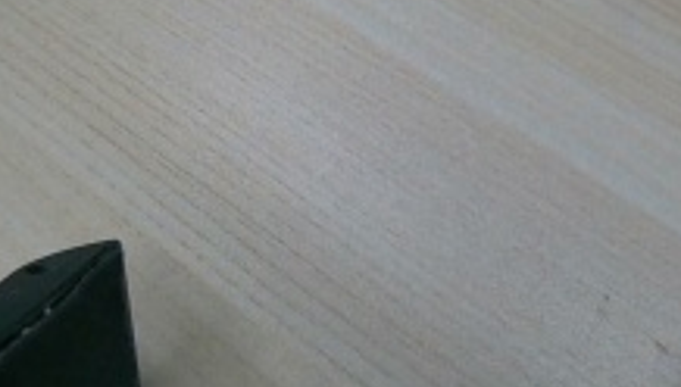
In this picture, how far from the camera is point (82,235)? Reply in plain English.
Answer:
It's 134 mm away.
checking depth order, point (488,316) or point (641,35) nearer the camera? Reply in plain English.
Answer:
Point (488,316) is the nearer one.
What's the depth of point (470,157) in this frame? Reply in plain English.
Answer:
133 mm or so.
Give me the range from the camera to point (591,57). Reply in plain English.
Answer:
Point (591,57) sits about 141 mm away.
